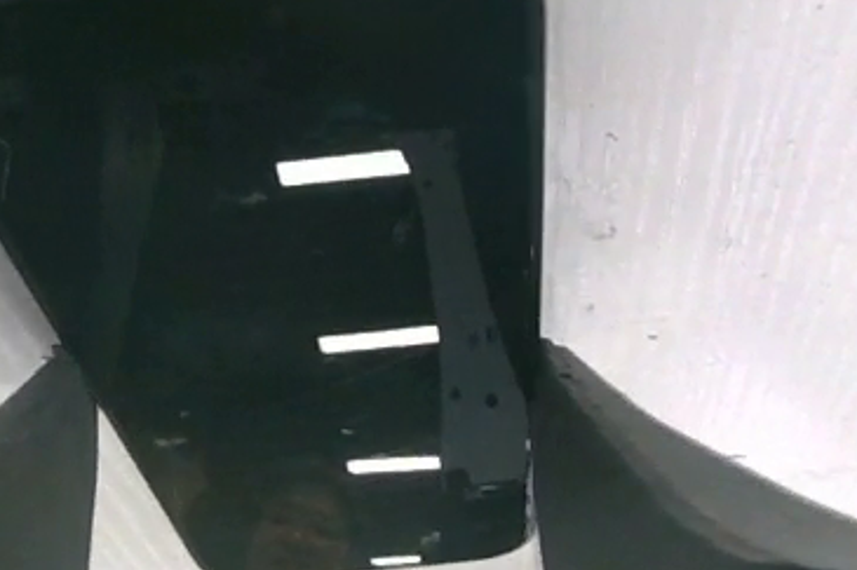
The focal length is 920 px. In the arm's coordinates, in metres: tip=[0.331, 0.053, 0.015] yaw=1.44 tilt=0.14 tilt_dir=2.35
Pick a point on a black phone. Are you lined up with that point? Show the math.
Black phone: at (254, 151)
Where the gripper would land: (318, 362)
Gap right in the picture: about -0.008 m
Gap up in the picture: about 0.048 m
Picture right, in the arm's axes = (cos(yaw), sin(yaw)) = (cos(1.44), sin(1.44)) = (0.130, 0.991)
Picture up, in the arm's axes = (-sin(yaw), cos(yaw)) = (-0.991, 0.130)
Move = gap right * picture right + gap up * picture up = -0.008 * (0.130, 0.991) + 0.048 * (-0.991, 0.130) = (-0.049, -0.002) m
New position = tip + move = (0.331, 0.053) + (-0.049, -0.002) = (0.282, 0.051) m
Distance to move = sqrt((-0.049)^2 + (-0.002)^2) = 0.049 m
Lined up (within 0.02 m)? 0.049 >= 0.02, so no
